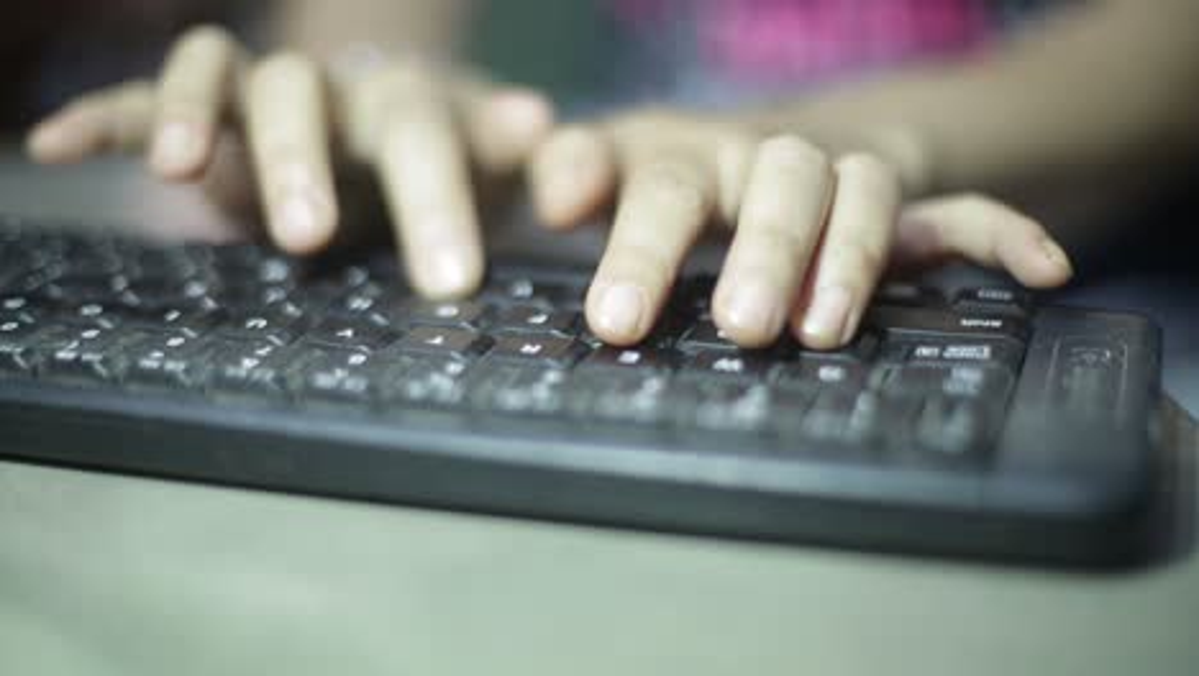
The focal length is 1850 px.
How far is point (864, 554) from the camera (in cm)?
31.0
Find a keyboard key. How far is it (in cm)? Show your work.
Pixel: (944, 323)
Endpoints: (867, 318), (1026, 329)
Apparent span = sqrt((1026 - 867)**2 + (329 - 318)**2) = 159 px
Real span ~ 3.1 cm
Distance from the camera = focal length * real span / apparent span = 1850 * 3.1 / 159 = 36.1 cm
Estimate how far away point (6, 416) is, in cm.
34.9
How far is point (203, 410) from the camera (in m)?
0.34
